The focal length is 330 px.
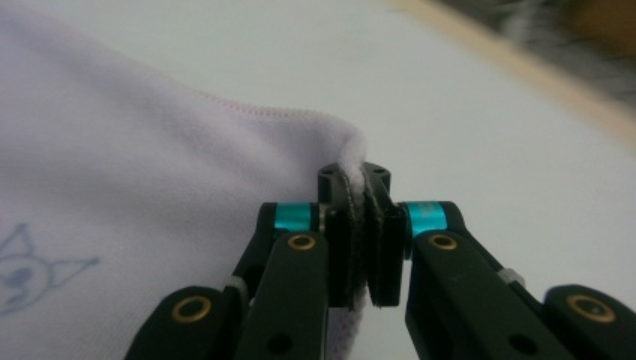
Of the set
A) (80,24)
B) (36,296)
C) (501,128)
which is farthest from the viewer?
(501,128)

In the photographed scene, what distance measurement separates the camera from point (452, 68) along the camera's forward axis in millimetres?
204

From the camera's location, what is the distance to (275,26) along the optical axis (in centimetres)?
18.0

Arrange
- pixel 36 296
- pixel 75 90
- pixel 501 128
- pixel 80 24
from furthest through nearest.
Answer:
pixel 501 128, pixel 80 24, pixel 75 90, pixel 36 296

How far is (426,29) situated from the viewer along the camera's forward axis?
0.720ft

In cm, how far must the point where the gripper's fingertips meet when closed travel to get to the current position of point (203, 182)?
4.9

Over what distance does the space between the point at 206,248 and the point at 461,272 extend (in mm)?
70

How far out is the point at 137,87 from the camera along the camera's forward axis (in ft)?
0.417

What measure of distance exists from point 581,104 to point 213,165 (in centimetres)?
25.2

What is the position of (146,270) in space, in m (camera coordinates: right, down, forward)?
(-0.048, 0.026, 0.091)

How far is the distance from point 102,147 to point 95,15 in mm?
83

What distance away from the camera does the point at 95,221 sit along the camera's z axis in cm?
9.5

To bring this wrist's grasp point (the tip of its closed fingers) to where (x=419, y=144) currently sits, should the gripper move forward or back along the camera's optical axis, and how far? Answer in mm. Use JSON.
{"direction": "forward", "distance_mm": 53}

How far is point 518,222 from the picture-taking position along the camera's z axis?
157mm

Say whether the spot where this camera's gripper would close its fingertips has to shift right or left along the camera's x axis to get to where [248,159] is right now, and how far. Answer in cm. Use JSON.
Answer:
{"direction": "left", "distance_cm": 3.6}

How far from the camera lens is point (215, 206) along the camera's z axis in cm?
10.7

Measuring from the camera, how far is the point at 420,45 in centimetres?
20.7

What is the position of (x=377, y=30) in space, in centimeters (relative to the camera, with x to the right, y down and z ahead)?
(3.7, -9.3, 20.3)

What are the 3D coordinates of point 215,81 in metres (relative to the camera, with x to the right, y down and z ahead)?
(-0.047, -0.045, 0.150)

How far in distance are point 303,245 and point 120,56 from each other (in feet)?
0.405

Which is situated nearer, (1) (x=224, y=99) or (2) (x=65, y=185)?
(2) (x=65, y=185)

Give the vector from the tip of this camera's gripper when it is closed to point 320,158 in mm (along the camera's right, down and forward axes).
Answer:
(-8, -16, 26)

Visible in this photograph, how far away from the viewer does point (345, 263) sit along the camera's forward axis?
0.271 feet

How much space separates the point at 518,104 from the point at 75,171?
232mm

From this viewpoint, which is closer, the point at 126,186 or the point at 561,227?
the point at 126,186

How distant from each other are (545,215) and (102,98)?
0.207 m

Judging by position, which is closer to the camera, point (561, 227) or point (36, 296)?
point (36, 296)
